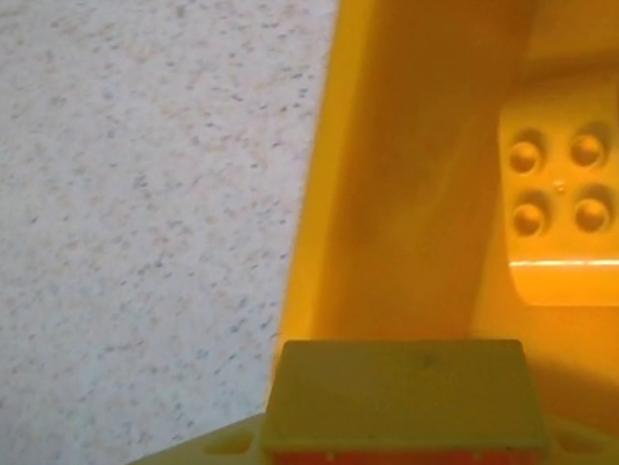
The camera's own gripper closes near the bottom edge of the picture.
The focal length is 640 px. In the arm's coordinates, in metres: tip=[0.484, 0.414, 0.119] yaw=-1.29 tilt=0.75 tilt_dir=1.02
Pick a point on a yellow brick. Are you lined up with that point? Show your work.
Yellow brick: pixel (409, 400)
Spot straight below the gripper: (404, 446)
Error right in the picture ≈ 0.010 m
Error up in the picture ≈ 0.011 m
Picture right, in the arm's axes = (cos(yaw), sin(yaw)) = (cos(-1.29), sin(-1.29)) = (0.277, -0.961)
Picture up, in the arm's axes = (-sin(yaw), cos(yaw)) = (0.961, 0.277)
Move = error right × picture right + error up × picture up = 0.010 × (0.277, -0.961) + 0.011 × (0.961, 0.277) = (0.013, -0.007) m
Target = tip + move = (0.484, 0.414) + (0.013, -0.007) = (0.497, 0.407) m
Distance to move = √(0.013² + (-0.007)²) = 0.015 m
Lined up (within 0.02 m)? 0.015 < 0.02, so yes
